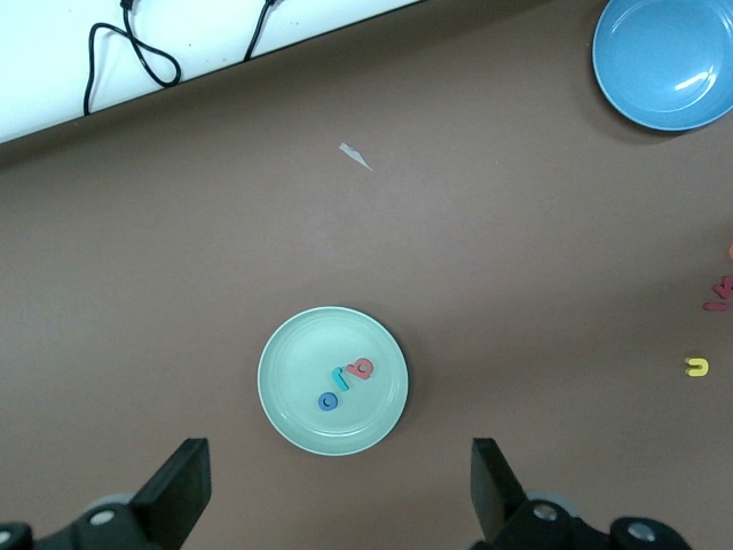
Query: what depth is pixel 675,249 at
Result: 56.2 cm
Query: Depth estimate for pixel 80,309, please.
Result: 62.0 cm
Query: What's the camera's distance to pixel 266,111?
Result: 59.0 cm
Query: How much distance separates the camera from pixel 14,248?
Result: 62.3 cm
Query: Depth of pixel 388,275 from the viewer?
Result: 58.9 cm
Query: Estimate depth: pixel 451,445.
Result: 59.3 cm
